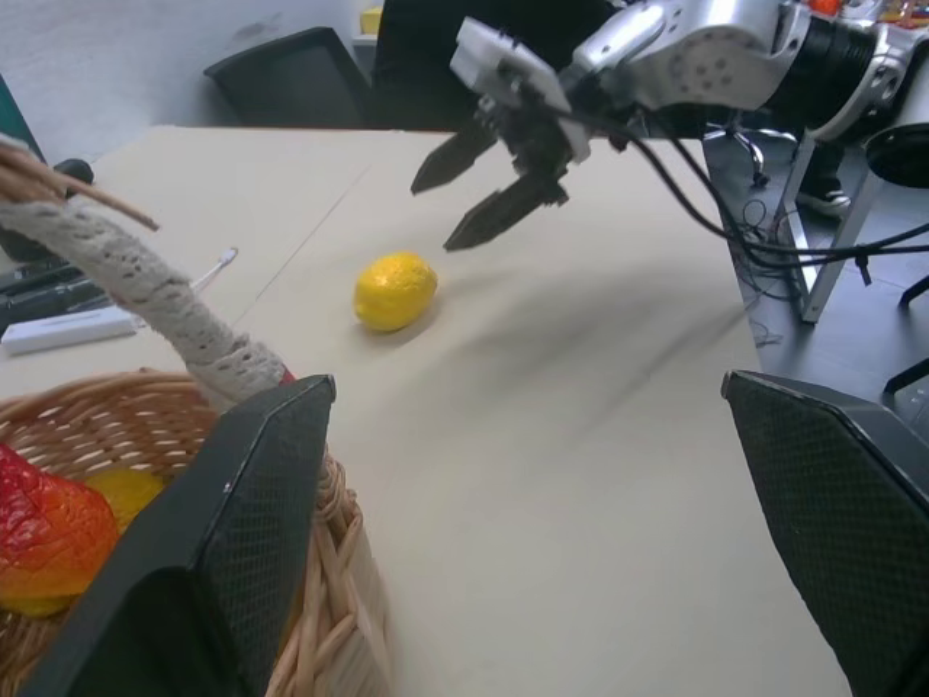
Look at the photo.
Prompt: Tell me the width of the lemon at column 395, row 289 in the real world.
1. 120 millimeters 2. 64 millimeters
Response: 2. 64 millimeters

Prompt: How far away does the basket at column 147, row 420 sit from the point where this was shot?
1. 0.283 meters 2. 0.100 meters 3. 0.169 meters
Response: 1. 0.283 meters

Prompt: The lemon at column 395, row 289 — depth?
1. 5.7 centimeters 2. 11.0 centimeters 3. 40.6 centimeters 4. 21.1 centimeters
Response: 3. 40.6 centimeters

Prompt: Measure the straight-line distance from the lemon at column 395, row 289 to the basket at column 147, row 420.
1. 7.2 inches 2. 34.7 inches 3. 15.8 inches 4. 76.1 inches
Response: 1. 7.2 inches

